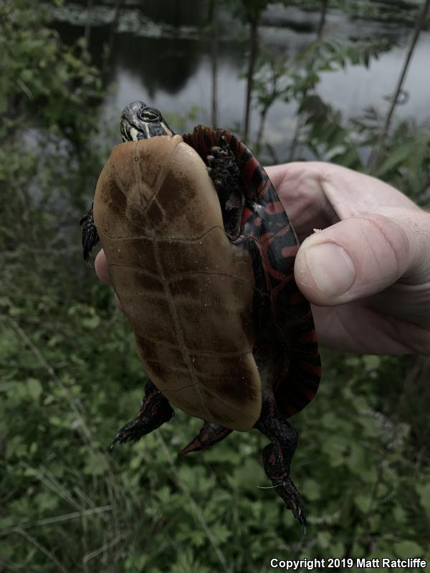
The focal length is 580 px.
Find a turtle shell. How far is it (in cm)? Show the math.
Location: (206, 278)
Edge pixels: (143, 141), (259, 414)
Size in pixels = √((259 − 143)² + (414 − 141)²) = 297 px
True size ≈ 12.5 cm
Depth = focal length × true size / size in pixels = 580 × 12.5 / 297 = 24.4 cm
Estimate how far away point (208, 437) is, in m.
0.295
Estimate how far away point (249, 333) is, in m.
0.244
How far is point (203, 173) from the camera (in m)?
0.228
